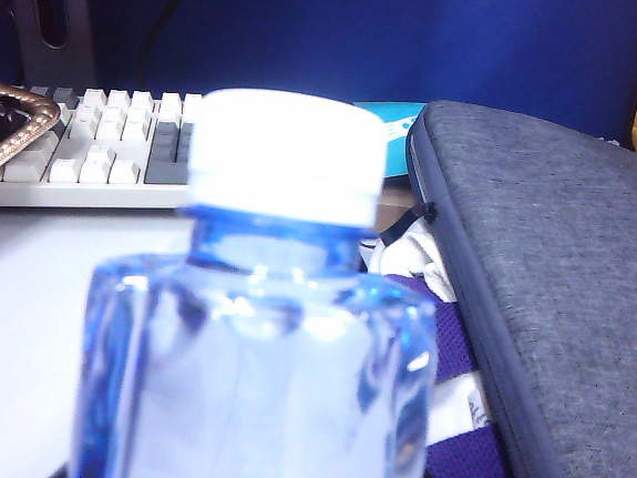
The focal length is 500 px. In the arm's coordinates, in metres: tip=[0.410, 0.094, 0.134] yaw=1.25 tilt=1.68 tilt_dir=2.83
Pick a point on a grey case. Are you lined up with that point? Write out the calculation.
Grey case: at (548, 268)
Spot straight below the gripper: (251, 406)
Gap right in the picture ≈ 0.115 m
Gap up in the picture ≈ 0.114 m
Picture right, in the arm's axes = (cos(yaw), sin(yaw)) = (cos(1.25), sin(1.25)) = (0.315, 0.949)
Picture up, in the arm's axes = (-sin(yaw), cos(yaw)) = (-0.949, 0.315)
Move = gap right × picture right + gap up × picture up = 0.115 × (0.315, 0.949) + 0.114 × (-0.949, 0.315) = (-0.072, 0.145) m
Target = tip + move = (0.410, 0.094) + (-0.072, 0.145) = (0.338, 0.239) m
Distance to move = √((-0.072)² + 0.145²) = 0.162 m
Lined up (within 0.02 m)? 0.162 ≥ 0.02, so no
